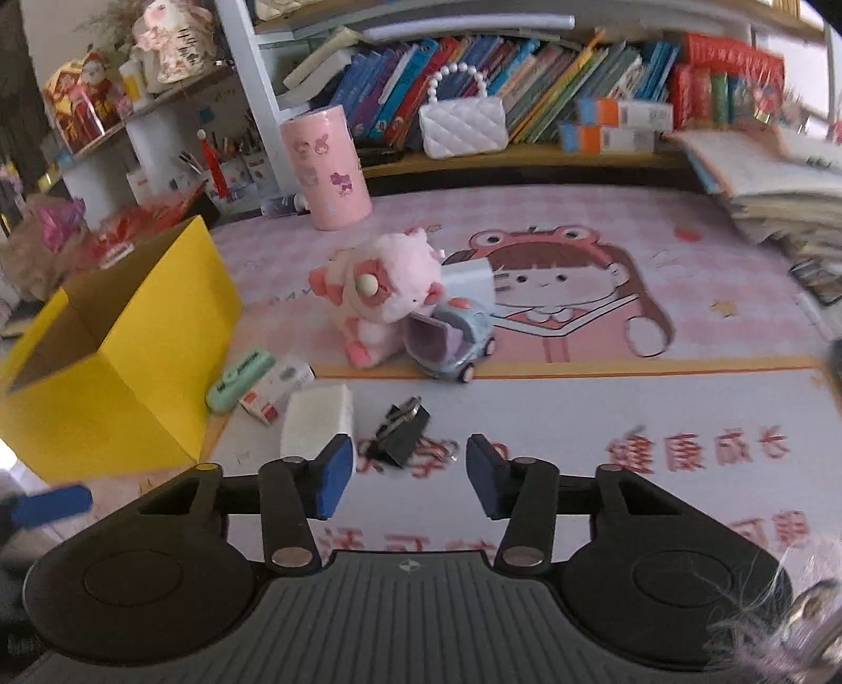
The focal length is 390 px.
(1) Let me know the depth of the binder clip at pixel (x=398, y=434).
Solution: Approximately 0.233 m
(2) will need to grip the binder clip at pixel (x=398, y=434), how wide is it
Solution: Approximately 0.027 m
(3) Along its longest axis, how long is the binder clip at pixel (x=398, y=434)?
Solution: Approximately 0.045 m
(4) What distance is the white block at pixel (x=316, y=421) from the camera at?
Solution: Approximately 0.233 m
